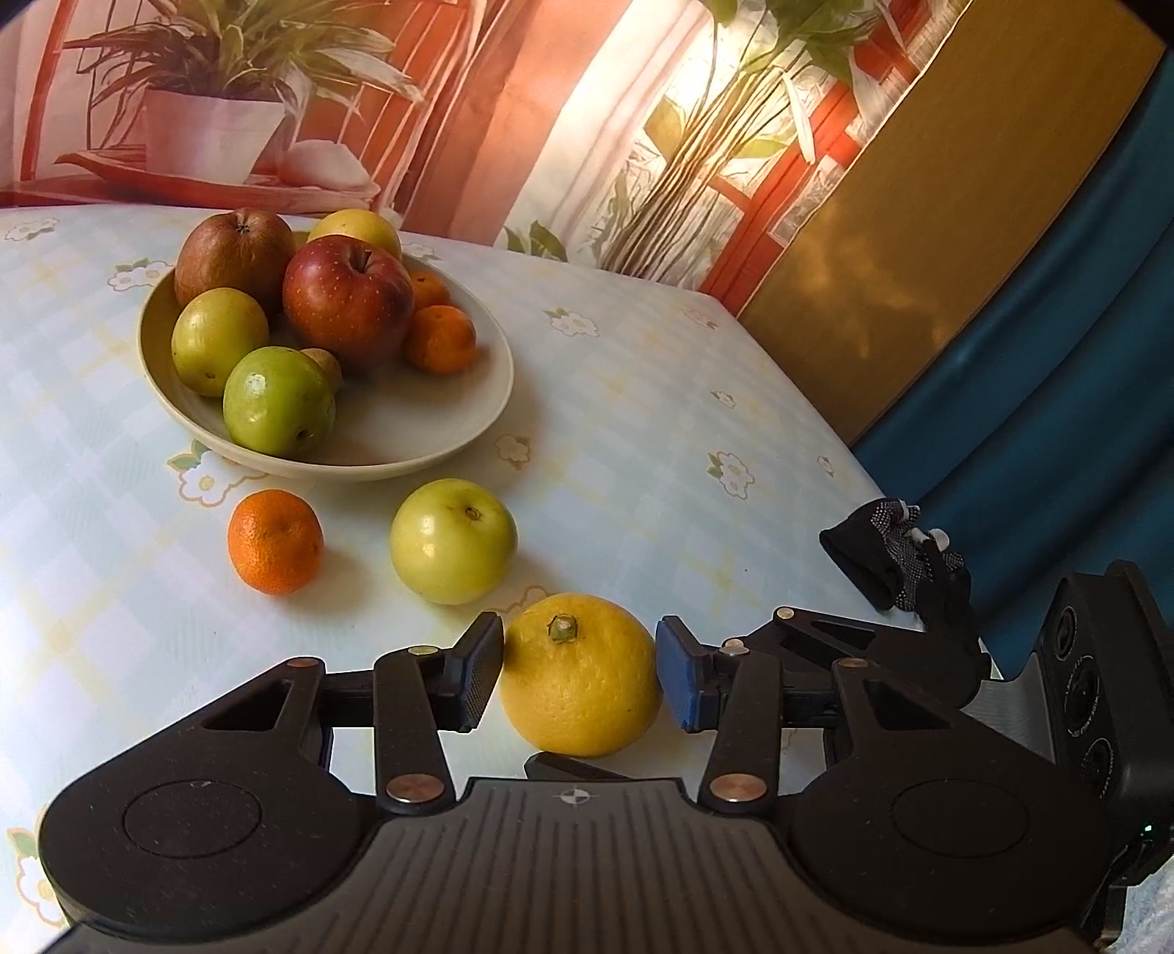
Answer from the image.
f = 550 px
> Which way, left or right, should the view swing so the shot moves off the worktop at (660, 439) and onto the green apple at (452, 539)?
Left.
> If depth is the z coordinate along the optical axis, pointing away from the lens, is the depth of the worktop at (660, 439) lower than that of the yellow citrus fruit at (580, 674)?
No.
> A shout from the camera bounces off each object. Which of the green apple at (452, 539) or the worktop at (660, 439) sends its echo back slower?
The worktop.
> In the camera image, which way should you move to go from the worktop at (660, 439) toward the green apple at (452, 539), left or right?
Left.
